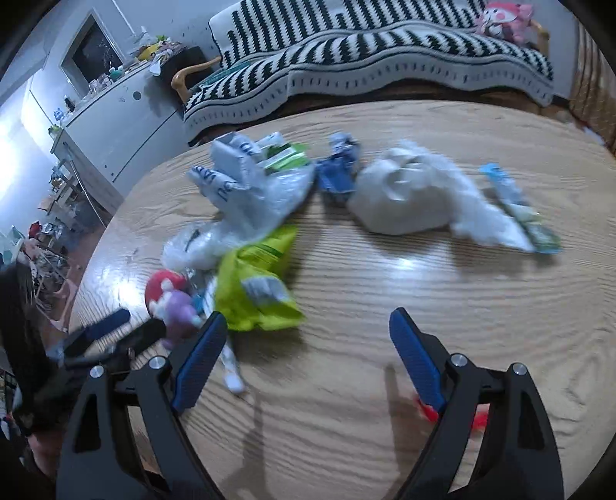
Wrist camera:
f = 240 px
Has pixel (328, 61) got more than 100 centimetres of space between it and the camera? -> no
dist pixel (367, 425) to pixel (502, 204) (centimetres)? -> 21.0 centimetres
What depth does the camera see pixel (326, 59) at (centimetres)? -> 59.5 centimetres
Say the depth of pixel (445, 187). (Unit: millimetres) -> 139 millimetres
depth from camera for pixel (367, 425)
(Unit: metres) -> 0.115 metres
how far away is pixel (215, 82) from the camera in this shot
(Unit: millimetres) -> 827 millimetres
